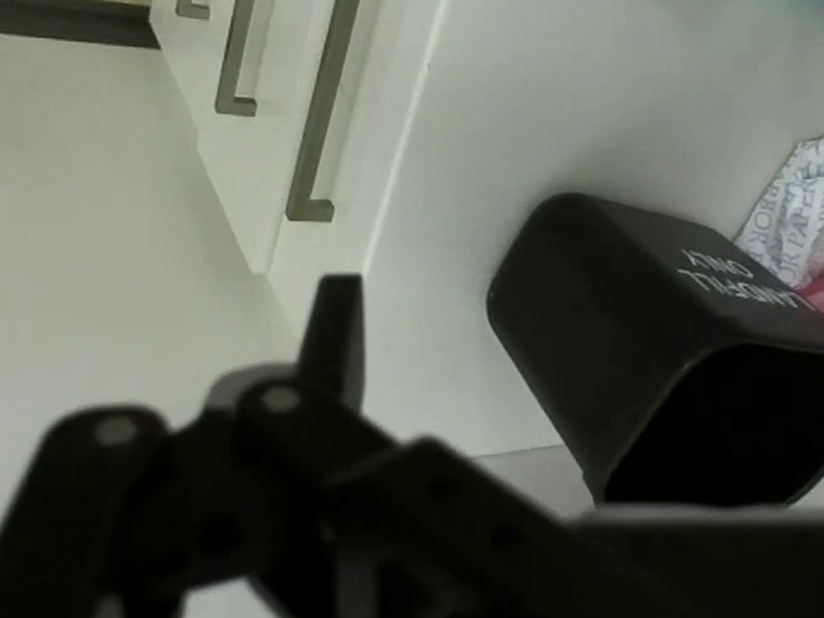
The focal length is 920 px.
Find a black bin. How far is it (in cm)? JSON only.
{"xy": [631, 305], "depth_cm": 48.2}
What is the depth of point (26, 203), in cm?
88.4
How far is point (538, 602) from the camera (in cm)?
7.4
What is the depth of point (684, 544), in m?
0.09
